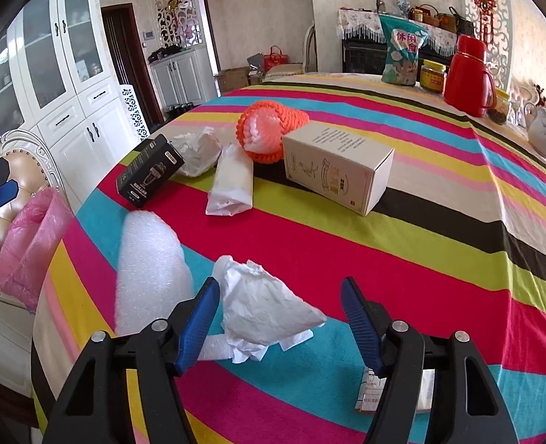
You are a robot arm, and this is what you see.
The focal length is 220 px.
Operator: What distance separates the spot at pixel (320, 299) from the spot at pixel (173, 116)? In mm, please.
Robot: around 3538 mm
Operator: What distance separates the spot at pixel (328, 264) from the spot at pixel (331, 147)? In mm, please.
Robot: around 99 mm
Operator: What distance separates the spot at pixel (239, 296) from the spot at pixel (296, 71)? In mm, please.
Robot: around 2824 mm
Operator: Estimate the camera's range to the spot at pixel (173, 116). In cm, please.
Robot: around 288 cm
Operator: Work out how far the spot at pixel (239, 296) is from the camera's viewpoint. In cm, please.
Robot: around 11 cm
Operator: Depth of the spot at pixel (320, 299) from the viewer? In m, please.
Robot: around 0.15 m
